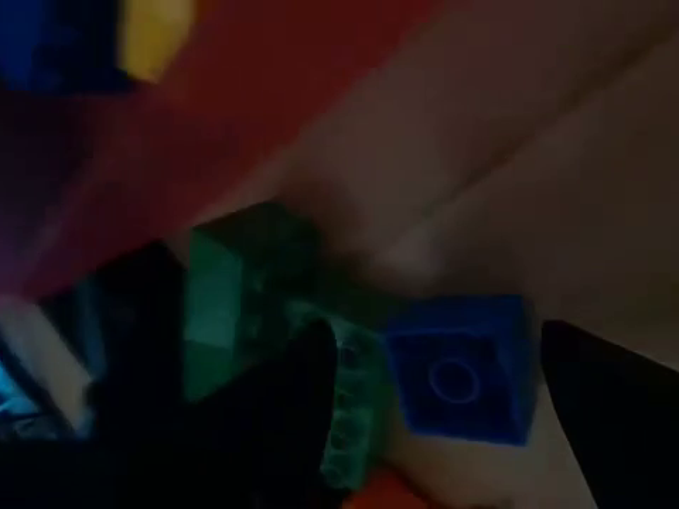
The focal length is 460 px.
the small blue brick located at column 459, row 382 offset left or right: 0.005 m right
